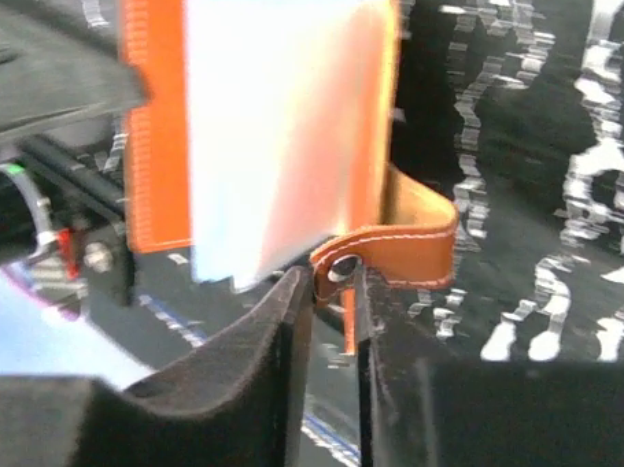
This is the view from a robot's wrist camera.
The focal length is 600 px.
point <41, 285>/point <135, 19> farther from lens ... point <41, 285>
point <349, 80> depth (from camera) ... 17 centimeters
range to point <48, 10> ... 18 centimeters
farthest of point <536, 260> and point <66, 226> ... point <66, 226>
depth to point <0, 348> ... 60 centimeters
